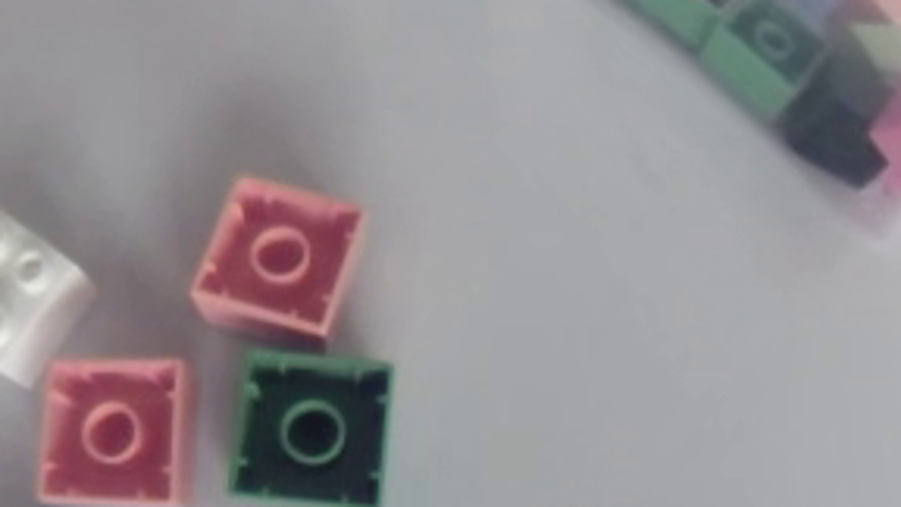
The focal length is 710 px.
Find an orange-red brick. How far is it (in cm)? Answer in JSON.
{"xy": [279, 258], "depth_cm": 16.1}
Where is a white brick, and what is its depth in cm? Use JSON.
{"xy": [1, 289], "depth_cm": 15.6}
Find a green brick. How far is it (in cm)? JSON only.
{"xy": [314, 430], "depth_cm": 14.9}
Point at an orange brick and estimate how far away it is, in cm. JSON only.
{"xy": [114, 430], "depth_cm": 14.9}
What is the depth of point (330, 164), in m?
0.188
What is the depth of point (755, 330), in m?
0.176
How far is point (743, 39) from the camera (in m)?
0.176
